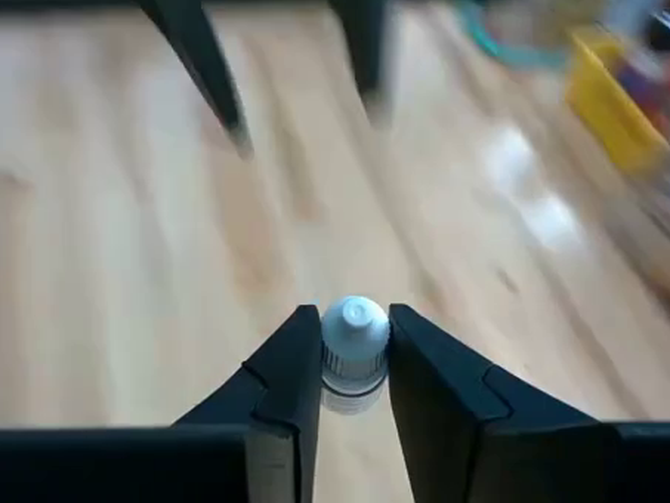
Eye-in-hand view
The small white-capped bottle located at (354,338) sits 9.4cm from the camera.
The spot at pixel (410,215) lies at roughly 41.8cm from the camera.
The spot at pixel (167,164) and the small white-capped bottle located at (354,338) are 35.0cm apart.
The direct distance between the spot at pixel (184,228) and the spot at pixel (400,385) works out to 31.2cm.
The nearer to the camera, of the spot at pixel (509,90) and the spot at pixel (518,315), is the spot at pixel (518,315).
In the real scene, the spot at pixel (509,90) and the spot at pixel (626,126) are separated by 12.1cm, point to point.
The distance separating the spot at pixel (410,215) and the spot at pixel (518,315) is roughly 11.9cm.
